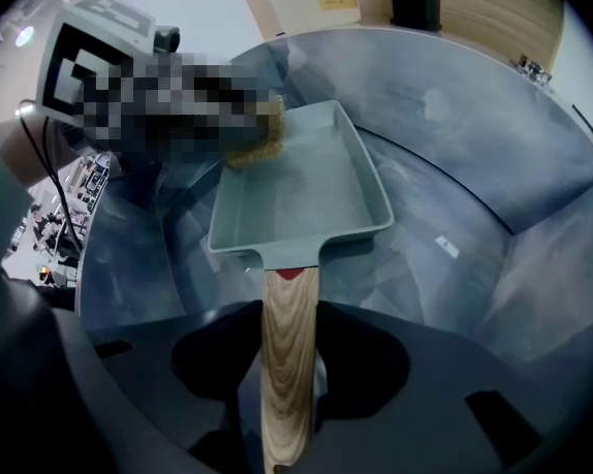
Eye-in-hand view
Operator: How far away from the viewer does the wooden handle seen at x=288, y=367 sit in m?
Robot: 0.079 meters
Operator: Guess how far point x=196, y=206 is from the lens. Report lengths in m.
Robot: 0.216 meters
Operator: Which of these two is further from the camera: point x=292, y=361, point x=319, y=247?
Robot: Point x=319, y=247
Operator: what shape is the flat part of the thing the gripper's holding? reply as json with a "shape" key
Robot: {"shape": "rectangular"}
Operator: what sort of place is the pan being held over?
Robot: a big grey basin
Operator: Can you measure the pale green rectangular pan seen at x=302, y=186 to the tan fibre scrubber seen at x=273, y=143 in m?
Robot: 0.060 meters
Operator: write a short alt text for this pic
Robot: gripper holding a pale green pan by its wooden handle
